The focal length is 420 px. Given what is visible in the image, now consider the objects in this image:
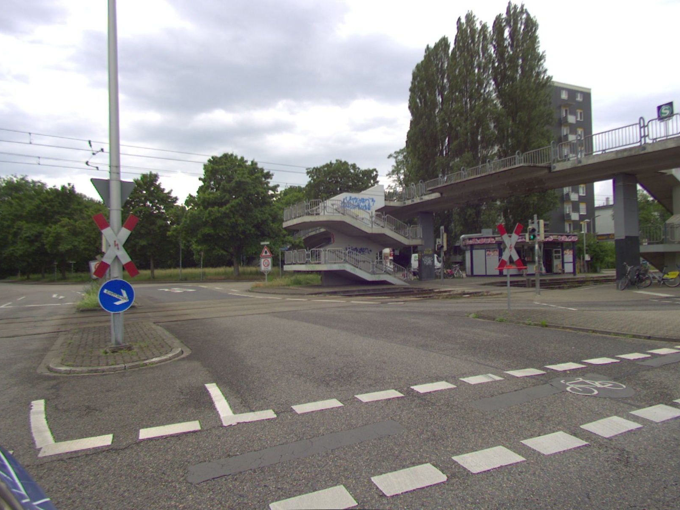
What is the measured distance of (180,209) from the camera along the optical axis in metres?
44.0

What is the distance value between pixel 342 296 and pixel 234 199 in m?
29.4

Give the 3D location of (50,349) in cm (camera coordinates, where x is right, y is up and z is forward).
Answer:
(-565, -179, 833)

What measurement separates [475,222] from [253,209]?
29.8 metres

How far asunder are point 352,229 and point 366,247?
131 inches

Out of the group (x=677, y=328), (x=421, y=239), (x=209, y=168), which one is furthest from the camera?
(x=209, y=168)

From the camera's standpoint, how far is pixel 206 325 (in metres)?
11.5

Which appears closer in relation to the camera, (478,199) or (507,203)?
(478,199)

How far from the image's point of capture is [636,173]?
1929 centimetres

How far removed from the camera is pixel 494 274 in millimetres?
33195

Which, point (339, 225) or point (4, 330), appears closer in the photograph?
point (4, 330)

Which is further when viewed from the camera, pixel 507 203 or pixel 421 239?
pixel 507 203

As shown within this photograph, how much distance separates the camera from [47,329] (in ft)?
39.3

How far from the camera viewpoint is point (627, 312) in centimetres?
1074

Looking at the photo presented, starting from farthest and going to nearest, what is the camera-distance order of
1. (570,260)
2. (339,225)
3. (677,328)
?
(570,260)
(339,225)
(677,328)

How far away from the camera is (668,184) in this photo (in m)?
22.1

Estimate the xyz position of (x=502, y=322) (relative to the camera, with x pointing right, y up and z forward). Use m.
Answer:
(3.85, -1.55, 9.98)

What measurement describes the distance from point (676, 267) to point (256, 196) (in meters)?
36.6

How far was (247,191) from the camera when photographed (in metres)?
42.2

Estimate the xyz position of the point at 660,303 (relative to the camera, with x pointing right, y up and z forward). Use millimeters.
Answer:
(10059, -1485, 13242)

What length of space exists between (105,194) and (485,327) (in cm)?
829

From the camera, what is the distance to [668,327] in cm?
799

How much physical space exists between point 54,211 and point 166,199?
23.8 m
